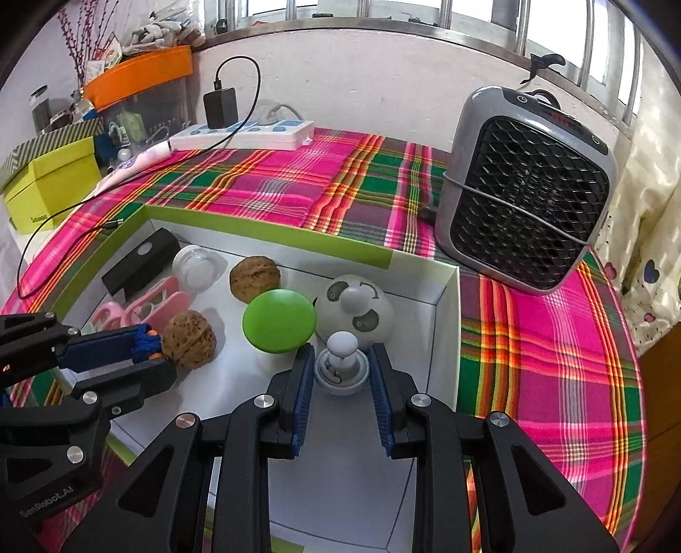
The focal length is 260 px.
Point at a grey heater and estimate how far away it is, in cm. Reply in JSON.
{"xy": [528, 192], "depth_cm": 11.8}
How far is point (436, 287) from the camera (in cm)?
14.5
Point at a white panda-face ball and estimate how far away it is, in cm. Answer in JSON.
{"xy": [356, 309], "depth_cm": 12.8}
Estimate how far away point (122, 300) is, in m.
0.134
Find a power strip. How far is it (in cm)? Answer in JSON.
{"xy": [243, 132], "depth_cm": 31.1}
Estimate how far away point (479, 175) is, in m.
0.129
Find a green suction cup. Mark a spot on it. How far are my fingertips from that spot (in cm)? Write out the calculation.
Where the fingertips would meet: at (341, 357), depth ≈ 12.9 cm
Green suction cup: at (279, 320), depth ≈ 11.1 cm
Forward = object depth - fingertip depth = 11.1 - 12.9 = -1.8 cm
Right of the fingertips ≈ -2.7 cm
Down from the fingertips ≈ -2.1 cm
Total distance = √(forward² + right² + down²) = √((-1.8)² + (-2.7)² + (-2.1)²) = 3.9 cm
